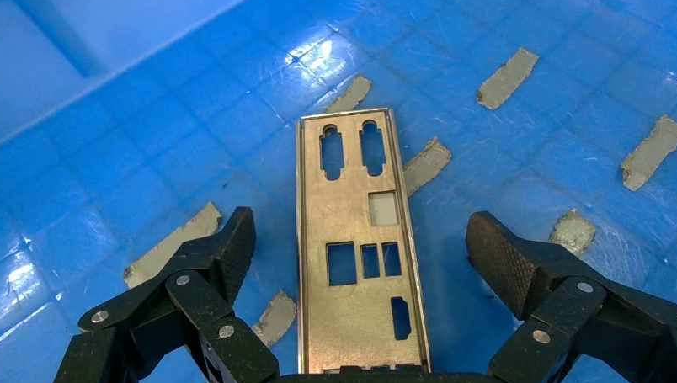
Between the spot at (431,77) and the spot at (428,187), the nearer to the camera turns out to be the spot at (428,187).
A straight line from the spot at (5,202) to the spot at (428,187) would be 10 inches long.
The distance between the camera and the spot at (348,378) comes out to 3 inches.
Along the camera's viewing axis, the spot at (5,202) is 8 inches out.
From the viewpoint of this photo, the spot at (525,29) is 10 inches away.
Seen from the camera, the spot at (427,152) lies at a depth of 8 inches.
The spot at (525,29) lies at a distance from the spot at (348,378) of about 10 inches.
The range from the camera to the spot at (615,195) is 7 inches.
